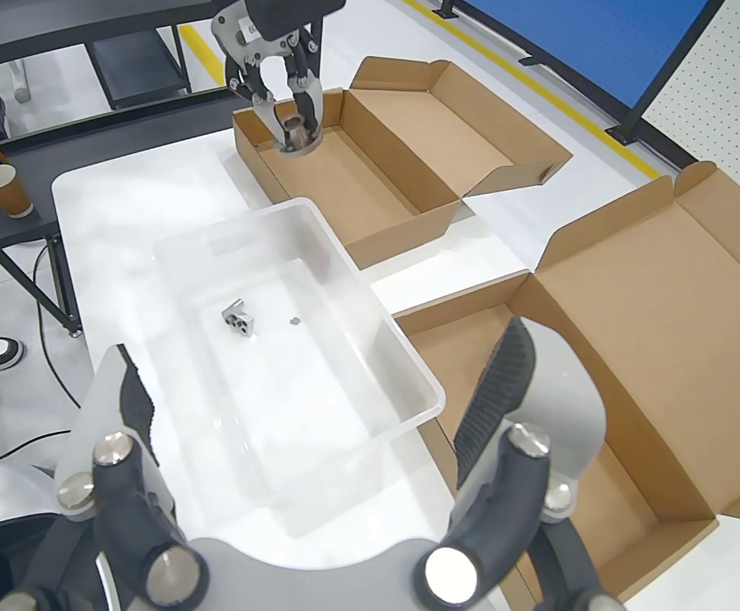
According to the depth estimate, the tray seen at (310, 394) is 0.417 meters from the camera.
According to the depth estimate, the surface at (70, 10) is 0.562 meters from the camera.
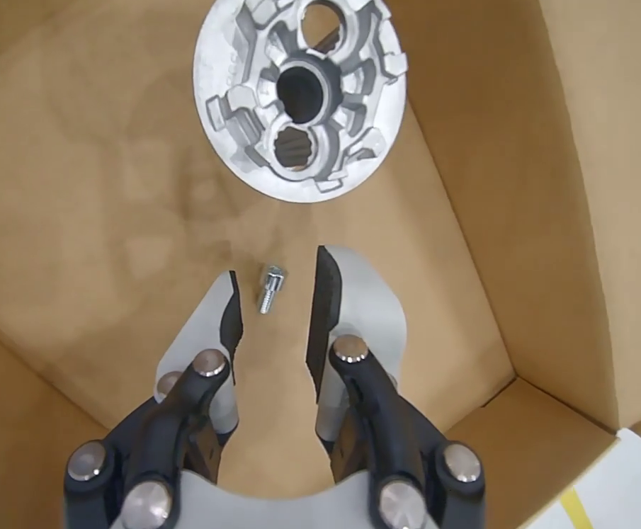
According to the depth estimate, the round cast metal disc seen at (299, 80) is 0.085 meters from the camera.
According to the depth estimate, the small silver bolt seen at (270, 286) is 0.153 meters from the camera.
